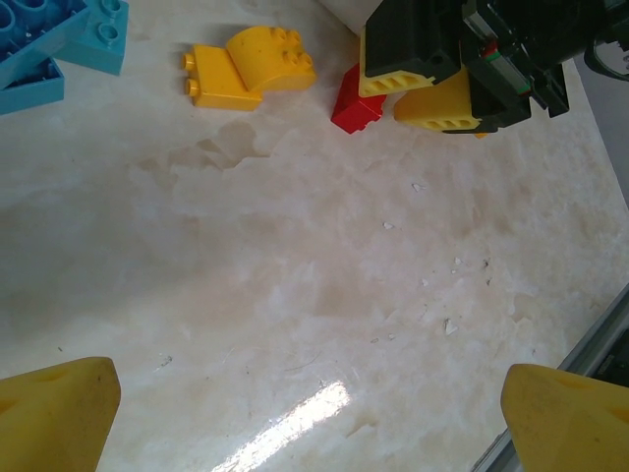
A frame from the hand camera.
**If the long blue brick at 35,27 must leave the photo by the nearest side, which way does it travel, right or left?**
left

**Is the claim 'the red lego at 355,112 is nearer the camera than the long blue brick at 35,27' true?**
no

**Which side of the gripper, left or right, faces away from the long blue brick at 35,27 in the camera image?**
right

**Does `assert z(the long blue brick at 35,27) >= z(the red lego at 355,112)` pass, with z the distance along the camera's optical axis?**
no

